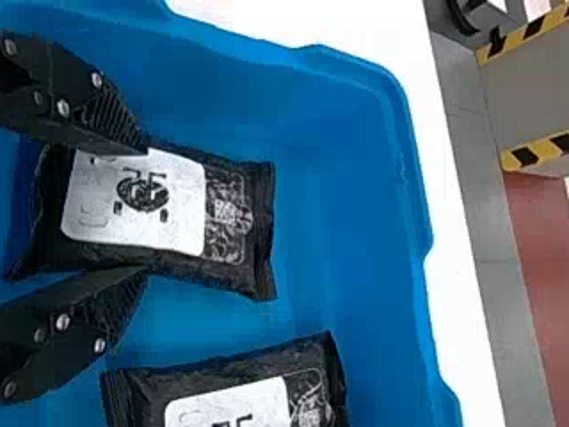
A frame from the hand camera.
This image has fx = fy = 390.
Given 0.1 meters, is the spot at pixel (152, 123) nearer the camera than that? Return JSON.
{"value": false}
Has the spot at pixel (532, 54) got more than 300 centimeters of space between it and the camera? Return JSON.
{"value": false}
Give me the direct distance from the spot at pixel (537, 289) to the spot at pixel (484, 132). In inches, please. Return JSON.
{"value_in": 35}
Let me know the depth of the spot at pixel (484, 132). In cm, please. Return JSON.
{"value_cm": 210}
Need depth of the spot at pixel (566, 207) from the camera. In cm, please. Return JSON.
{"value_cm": 261}
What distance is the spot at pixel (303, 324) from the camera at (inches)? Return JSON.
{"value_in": 10}
